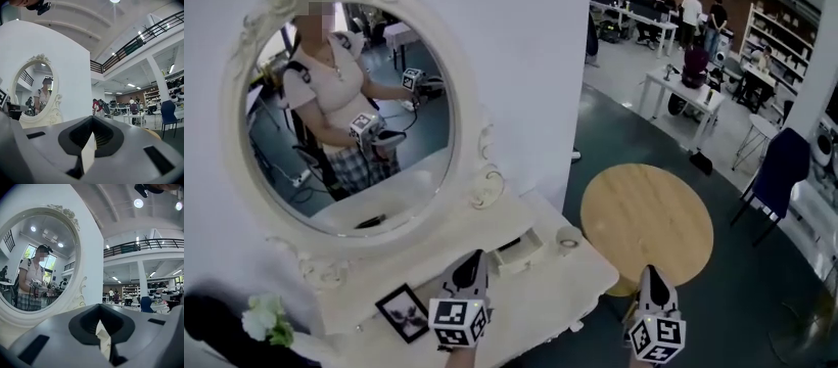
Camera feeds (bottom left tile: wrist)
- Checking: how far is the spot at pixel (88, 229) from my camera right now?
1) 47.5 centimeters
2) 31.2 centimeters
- 1) 47.5 centimeters
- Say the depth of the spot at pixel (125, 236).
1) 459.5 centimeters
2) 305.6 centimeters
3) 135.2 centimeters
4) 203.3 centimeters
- 2) 305.6 centimeters
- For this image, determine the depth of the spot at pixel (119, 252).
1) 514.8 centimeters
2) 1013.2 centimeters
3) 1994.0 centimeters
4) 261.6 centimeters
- 4) 261.6 centimeters
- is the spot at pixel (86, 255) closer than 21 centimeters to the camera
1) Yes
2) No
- 2) No
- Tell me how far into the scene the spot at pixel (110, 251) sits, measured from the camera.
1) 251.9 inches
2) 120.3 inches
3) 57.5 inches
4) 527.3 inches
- 2) 120.3 inches
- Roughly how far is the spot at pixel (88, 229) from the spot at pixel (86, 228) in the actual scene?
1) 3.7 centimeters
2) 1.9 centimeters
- 1) 3.7 centimeters
